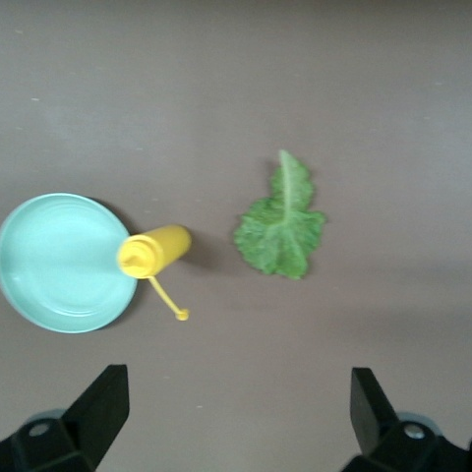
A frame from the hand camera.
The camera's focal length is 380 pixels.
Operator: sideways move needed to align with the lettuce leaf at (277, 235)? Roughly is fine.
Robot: right 3 centimetres
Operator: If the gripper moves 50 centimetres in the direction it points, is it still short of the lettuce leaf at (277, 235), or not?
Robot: no
